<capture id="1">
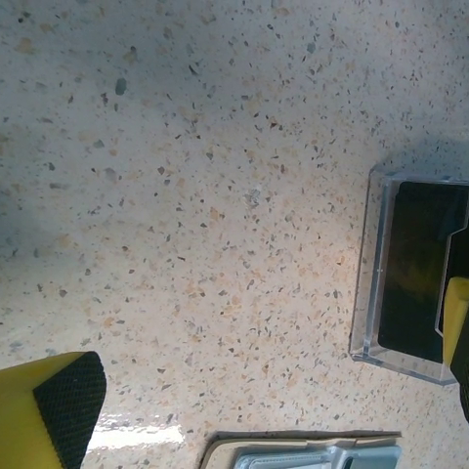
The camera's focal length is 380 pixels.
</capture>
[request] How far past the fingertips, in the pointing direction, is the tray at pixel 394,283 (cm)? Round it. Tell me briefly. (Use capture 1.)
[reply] About 11cm, forward only.
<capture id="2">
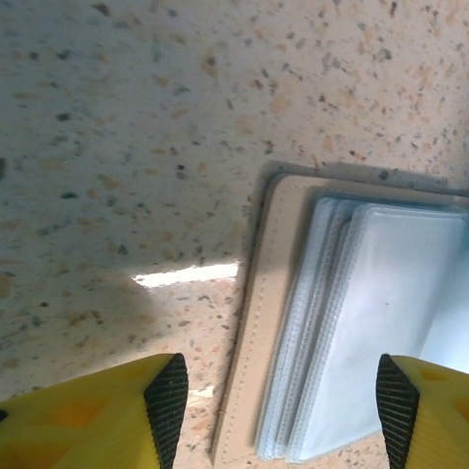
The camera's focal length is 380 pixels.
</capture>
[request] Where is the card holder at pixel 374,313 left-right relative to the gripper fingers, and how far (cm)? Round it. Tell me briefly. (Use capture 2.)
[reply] Maybe 3cm right.
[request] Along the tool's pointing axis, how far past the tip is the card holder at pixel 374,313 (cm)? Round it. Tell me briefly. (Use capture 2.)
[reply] About 3cm.
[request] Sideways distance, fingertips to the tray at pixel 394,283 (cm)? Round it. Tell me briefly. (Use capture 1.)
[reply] Estimate: 6cm right.
